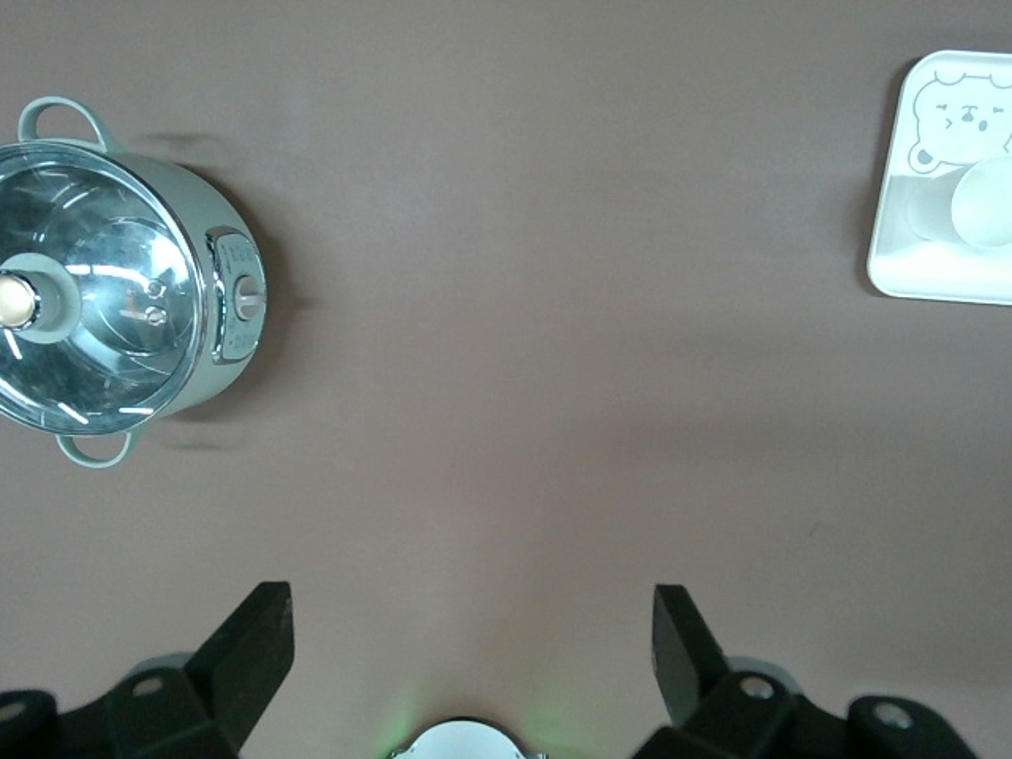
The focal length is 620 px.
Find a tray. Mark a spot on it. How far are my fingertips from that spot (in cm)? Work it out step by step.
Where the fingertips would meet: at (472, 618), depth: about 16.4 cm
Tray: at (932, 269), depth: about 59.1 cm
Forward = object depth - fingertip depth = 59.1 - 16.4 = 42.7 cm
Right of the fingertips: about 42.0 cm
Down from the fingertips: about -17.6 cm
Total distance = sqrt(forward^2 + right^2 + down^2) = sqrt(42.7^2 + 42.0^2 + (-17.6)^2) = 62.4 cm
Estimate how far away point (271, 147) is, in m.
0.599
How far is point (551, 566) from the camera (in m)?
0.682
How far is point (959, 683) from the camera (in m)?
0.693
